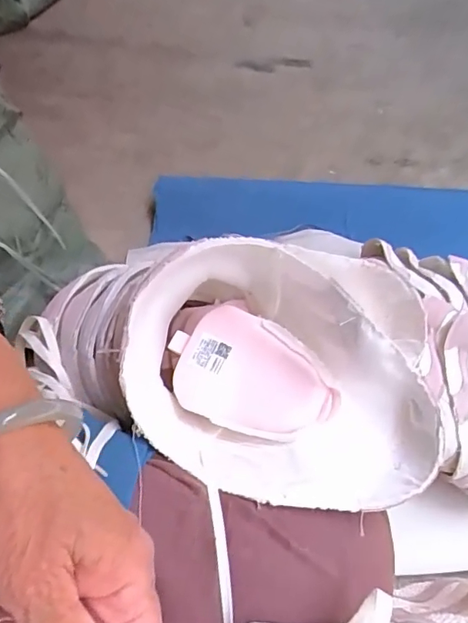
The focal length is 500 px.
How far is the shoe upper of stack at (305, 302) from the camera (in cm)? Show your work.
Opposite edges: (121, 385), (425, 387)
Real size ~ 19.8 cm
Apparent size = sqrt((425 - 121)**2 + (387 - 385)**2) = 304 px
Distance from the camera = focal length * real size / apparent size = 500 * 19.8 / 304 = 32.6 cm
